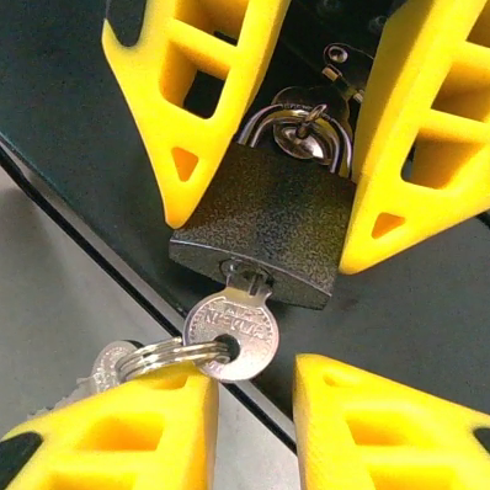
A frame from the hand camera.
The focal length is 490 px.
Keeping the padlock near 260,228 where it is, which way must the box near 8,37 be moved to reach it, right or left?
right
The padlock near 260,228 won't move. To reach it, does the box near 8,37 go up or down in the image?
down
